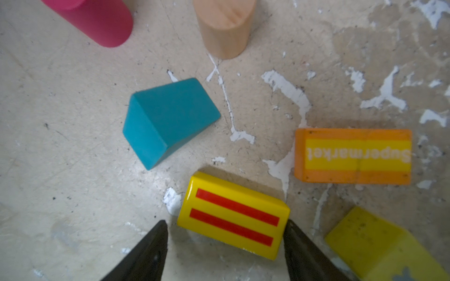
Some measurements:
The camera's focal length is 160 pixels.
If the gripper drifted off the orange block at (x=353, y=156) and ended up over the yellow striped block at (x=233, y=217), which way did it drift, left or right?
left
Suppose the wrist-camera picture is spun 180 degrees. Of the orange block at (x=353, y=156) or the yellow striped block at (x=233, y=217), which ends up closer to the image's bottom?
the orange block
If this image were projected onto a thin screen and watched from behind the screen, would the orange block at (x=353, y=156) appear to the left or right of the yellow striped block at (x=233, y=217)?
left
If you read the image row by row starting at the top edge, which of the orange block at (x=353, y=156) or the yellow striped block at (x=233, y=217) comes up first?
the orange block
